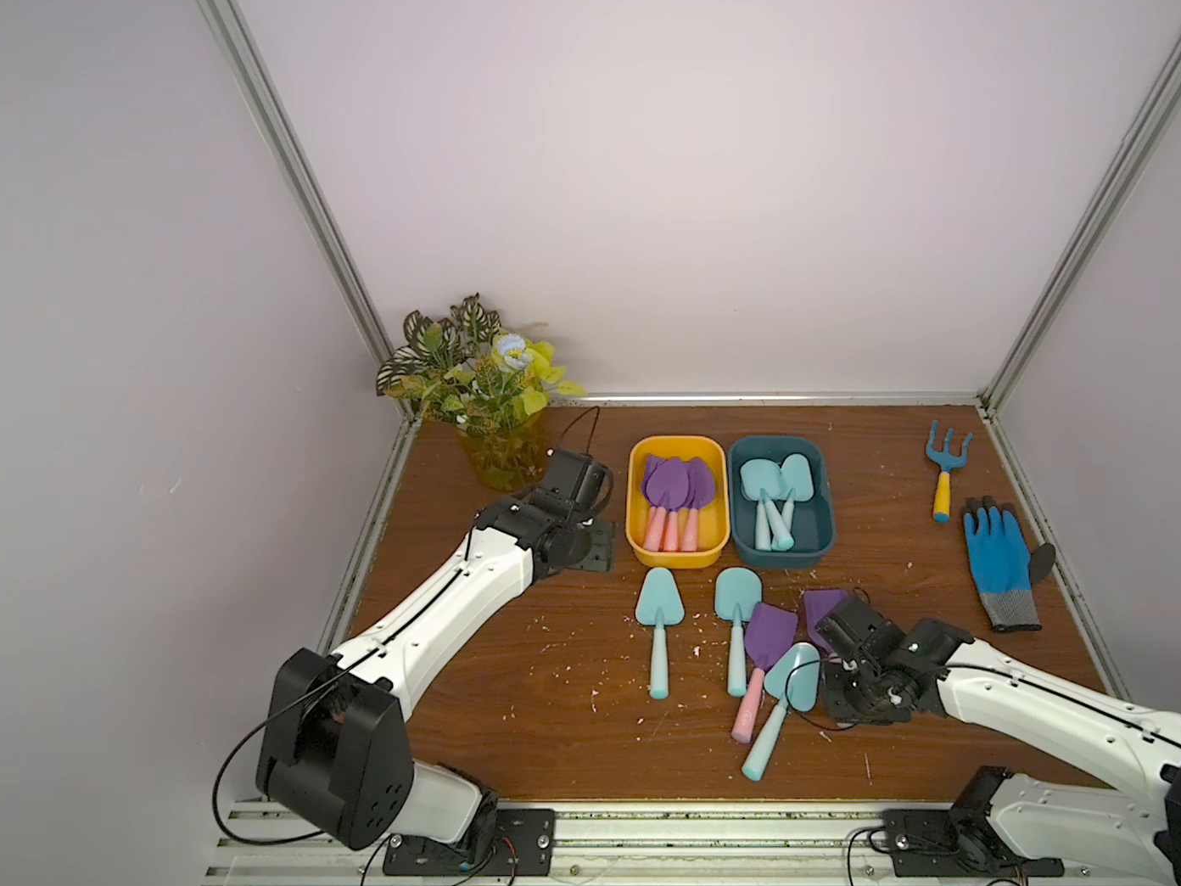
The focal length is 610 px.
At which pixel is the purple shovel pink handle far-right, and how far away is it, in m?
(698, 479), 1.090 m
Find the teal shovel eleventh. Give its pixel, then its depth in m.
(796, 469), 1.089 m
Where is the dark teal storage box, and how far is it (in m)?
(815, 528), 1.027 m
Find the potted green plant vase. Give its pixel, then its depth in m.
(496, 388), 0.990 m
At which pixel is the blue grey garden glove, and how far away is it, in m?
(1007, 569), 0.979 m
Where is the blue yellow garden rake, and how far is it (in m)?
(946, 460), 1.127 m
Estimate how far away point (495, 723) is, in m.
0.844
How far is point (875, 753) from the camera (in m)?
0.817
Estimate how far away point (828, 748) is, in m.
0.819
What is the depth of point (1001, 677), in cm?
53.9
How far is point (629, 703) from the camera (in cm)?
85.9
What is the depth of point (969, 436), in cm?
115.1
